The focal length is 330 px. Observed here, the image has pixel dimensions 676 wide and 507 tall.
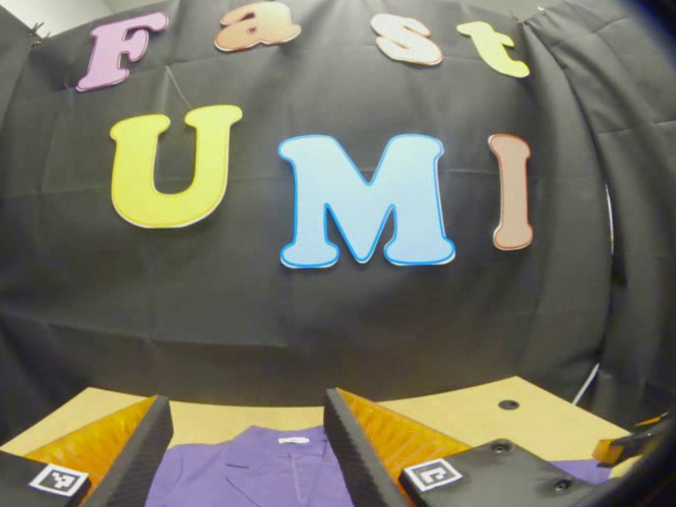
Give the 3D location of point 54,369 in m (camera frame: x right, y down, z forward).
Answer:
(-0.793, 0.409, 0.621)

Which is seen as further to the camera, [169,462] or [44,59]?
[44,59]

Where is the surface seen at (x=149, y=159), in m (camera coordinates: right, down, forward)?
(-0.469, -0.283, 0.699)

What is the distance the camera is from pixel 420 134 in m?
0.752

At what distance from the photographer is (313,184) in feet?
2.334

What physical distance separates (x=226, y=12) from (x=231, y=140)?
1.973 feet

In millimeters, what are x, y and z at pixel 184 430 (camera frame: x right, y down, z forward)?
(-294, 437, 540)

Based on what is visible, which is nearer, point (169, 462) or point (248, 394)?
point (169, 462)

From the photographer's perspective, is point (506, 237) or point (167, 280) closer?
point (167, 280)

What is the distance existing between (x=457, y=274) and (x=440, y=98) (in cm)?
51.9

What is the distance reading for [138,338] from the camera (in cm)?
65.6

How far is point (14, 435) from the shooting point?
551mm

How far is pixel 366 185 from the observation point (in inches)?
28.33

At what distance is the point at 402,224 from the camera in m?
0.730

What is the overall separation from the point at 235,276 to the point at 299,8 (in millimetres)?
975

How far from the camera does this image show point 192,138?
0.724m

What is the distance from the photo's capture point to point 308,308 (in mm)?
706

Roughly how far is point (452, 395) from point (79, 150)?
4.209 ft

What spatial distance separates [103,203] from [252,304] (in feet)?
1.620

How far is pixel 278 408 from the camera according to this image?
2.286 ft

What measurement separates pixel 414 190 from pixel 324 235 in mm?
244
